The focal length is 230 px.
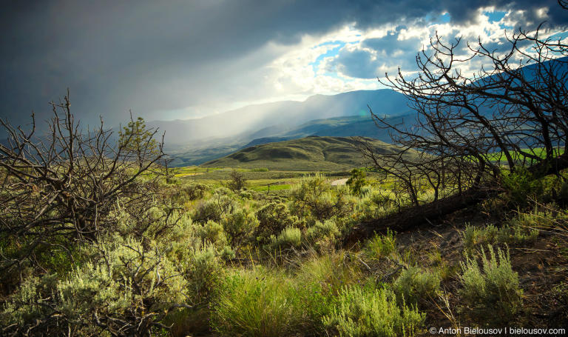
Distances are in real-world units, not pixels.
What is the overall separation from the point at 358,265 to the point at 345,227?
2818 mm

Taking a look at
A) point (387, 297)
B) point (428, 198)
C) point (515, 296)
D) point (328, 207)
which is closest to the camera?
point (515, 296)

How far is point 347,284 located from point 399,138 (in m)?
3.96

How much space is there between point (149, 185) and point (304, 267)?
5.07m

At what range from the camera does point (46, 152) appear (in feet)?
14.9

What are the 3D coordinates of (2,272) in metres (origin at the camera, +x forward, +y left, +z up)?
(4.15, 5.10, -1.88)

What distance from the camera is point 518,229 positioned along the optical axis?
11.8 ft

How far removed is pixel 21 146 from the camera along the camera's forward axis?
3.85 meters

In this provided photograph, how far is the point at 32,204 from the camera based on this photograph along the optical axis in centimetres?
522

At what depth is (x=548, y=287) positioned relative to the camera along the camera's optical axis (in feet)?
7.55

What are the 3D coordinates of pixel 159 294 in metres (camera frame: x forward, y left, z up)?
(3.30, 1.80, -1.81)

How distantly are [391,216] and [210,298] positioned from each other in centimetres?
497

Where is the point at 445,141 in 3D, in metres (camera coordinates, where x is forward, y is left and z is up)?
(5.27, -3.73, 0.63)

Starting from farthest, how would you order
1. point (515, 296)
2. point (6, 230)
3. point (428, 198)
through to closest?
1. point (428, 198)
2. point (6, 230)
3. point (515, 296)

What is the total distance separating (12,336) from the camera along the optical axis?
253 cm

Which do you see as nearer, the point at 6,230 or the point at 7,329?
the point at 7,329

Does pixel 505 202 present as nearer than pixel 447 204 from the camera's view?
Yes

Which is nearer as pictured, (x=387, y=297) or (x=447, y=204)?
(x=387, y=297)

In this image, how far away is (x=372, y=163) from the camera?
656 cm

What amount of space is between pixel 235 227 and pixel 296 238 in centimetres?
252

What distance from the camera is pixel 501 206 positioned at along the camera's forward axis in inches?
184

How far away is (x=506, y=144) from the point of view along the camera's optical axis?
489 centimetres

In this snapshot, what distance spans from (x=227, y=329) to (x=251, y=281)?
0.68 m
